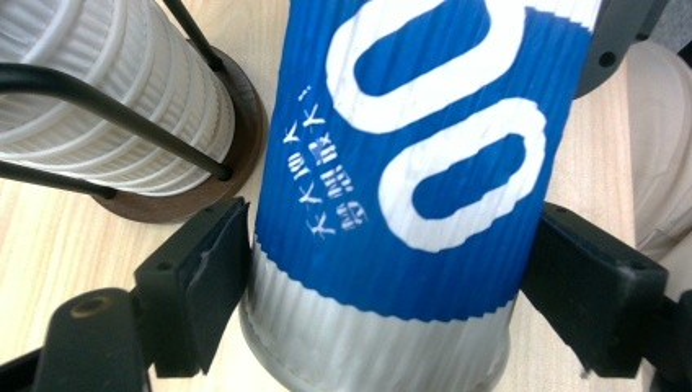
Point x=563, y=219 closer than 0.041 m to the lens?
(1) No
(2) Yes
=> 1
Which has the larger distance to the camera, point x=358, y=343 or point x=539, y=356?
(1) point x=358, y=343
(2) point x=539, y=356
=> 2
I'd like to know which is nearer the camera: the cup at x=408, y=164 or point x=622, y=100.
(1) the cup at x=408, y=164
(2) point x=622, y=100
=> 1
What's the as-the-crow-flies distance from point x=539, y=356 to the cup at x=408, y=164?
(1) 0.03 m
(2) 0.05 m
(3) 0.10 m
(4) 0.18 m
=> 4
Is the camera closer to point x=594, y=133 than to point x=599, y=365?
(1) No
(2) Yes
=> 1
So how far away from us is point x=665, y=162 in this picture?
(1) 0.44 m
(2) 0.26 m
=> 2
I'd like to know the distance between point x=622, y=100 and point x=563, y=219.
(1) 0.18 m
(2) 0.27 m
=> 1
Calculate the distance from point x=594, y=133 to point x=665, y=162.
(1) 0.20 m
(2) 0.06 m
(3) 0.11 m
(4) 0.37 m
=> 3
